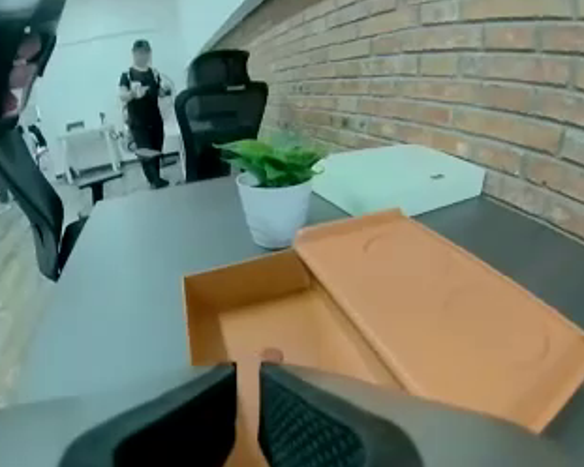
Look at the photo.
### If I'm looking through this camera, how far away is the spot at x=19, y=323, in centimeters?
116.1 cm.

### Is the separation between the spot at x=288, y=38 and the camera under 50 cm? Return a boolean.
False

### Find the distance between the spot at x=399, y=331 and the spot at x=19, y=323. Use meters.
1.962 m.

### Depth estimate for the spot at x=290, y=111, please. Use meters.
1.365 m.

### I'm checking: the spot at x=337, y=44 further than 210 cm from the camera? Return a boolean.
False

